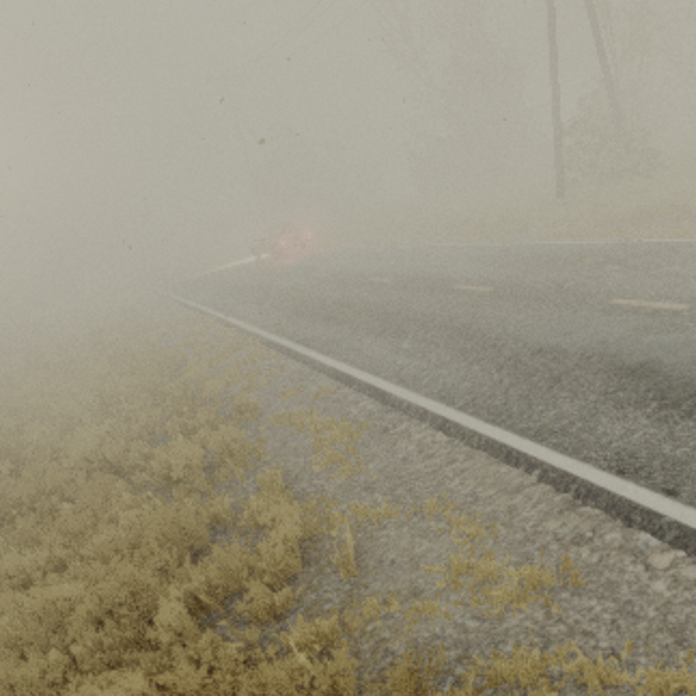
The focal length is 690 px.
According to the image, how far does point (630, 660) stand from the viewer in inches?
153

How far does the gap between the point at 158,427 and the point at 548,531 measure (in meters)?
8.05

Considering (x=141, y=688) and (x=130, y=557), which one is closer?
(x=141, y=688)

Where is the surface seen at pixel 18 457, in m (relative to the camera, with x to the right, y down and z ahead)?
(-5.73, 2.01, 12.41)

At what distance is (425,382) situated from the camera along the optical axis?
9.84 metres

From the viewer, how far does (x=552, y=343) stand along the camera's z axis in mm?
9521

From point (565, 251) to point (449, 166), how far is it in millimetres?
26504

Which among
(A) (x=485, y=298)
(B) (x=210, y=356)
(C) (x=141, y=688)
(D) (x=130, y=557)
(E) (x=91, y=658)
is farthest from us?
(B) (x=210, y=356)

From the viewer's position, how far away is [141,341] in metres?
21.3

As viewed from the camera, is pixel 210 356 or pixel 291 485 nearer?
pixel 291 485

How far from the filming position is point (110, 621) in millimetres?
5879

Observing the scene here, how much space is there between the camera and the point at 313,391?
11825 millimetres

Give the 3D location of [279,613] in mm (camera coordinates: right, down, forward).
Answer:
(-587, 2269, 5649)

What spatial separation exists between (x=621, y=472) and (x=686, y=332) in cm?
331

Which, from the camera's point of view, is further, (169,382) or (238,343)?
(238,343)

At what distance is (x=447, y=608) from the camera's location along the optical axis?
4955 mm

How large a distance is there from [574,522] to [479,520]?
0.90 m

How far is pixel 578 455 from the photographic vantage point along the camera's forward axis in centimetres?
634

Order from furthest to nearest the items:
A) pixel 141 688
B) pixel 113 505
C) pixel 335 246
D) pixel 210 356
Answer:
pixel 335 246
pixel 210 356
pixel 113 505
pixel 141 688

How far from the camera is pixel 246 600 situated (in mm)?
5513
